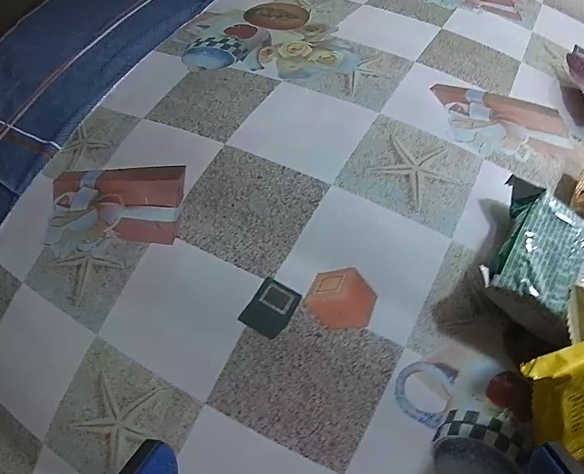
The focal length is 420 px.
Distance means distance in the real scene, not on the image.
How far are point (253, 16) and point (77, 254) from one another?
22.2 cm

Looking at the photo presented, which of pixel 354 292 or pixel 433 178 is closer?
pixel 354 292

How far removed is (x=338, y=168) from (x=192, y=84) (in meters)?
0.123

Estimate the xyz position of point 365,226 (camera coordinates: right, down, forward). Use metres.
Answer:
(0.036, -0.005, 0.202)

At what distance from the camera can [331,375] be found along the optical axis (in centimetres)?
16.9

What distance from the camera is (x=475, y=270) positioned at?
0.616 feet

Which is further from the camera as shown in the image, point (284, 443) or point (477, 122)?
point (477, 122)

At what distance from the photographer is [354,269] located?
192 mm

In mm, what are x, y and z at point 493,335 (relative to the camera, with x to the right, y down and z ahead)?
(92, 43, 171)

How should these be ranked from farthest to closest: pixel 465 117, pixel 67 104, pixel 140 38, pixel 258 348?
1. pixel 140 38
2. pixel 67 104
3. pixel 465 117
4. pixel 258 348

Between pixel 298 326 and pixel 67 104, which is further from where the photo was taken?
pixel 67 104

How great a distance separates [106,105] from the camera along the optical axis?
266mm

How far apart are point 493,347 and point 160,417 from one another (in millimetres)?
153

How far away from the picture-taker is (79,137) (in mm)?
254

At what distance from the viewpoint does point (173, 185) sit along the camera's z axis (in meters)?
0.224

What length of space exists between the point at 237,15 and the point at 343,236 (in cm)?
22.4

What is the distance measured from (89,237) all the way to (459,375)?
20.1cm

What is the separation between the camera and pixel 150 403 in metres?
0.168

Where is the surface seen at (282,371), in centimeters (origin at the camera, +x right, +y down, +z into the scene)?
(-0.5, 5.7, 17.1)

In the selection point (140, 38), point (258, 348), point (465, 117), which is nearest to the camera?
point (258, 348)

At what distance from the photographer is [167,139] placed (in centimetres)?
24.2

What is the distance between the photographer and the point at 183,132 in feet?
0.796

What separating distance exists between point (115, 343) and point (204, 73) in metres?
0.185
